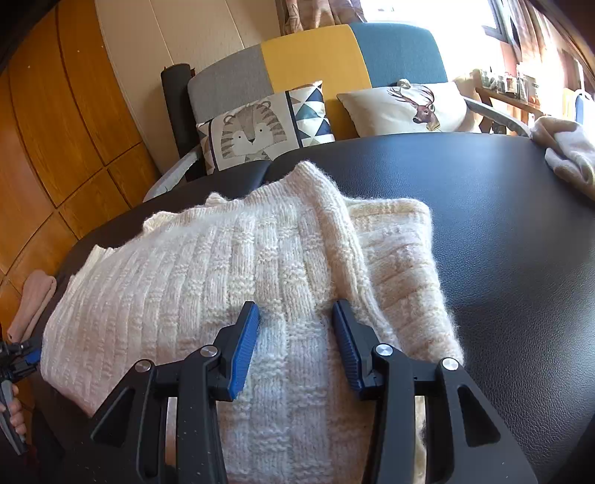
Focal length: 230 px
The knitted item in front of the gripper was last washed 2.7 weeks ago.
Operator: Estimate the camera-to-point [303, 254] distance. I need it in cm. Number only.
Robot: 13.8
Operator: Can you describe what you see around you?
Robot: A cream knitted item lies on a black, leather-like surface in front of my two gripper fingers. Behind it is a seat with a grey, yellow and blue backrest and two printed pillows. There are wood panels on the left and a bright window with curtains at the upper right.
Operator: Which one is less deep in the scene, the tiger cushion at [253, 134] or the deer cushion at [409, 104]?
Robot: deer cushion
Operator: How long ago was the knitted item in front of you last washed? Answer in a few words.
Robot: 2.7 weeks ago
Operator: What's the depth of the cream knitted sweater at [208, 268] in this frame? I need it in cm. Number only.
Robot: 14.7
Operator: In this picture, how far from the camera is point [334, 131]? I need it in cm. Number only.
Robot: 74.1
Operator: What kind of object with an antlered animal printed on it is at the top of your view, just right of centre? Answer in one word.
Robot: Cushion
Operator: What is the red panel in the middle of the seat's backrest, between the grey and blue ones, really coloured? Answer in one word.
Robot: Yellow
